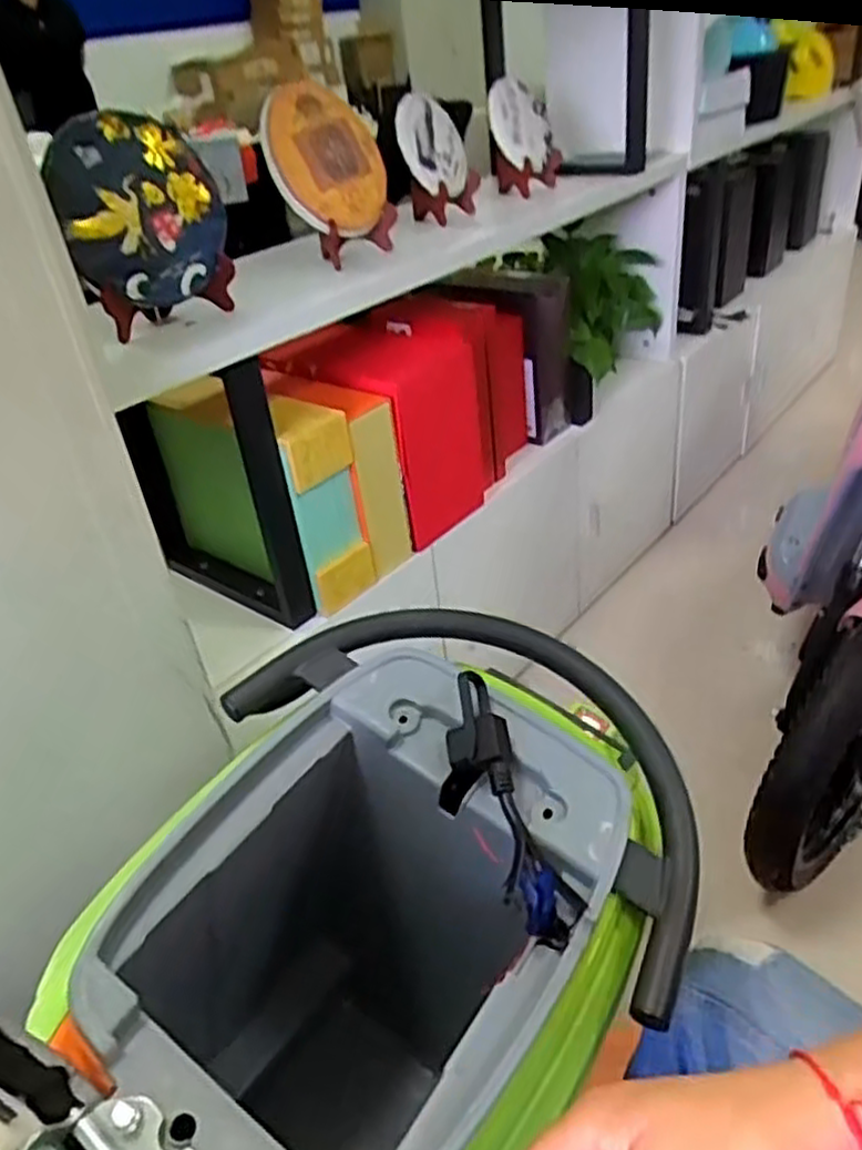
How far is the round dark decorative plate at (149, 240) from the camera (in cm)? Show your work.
Edge pixels: (91, 111), (165, 320)
Real span ≈ 23.2 cm
Span in the image = √((165 - 91)² + (320 - 111)²) = 222 px
Focal length ≈ 800 px
Distance = focal length × real span / span in the image = 800 × 23.2 / 222 = 83.6 cm
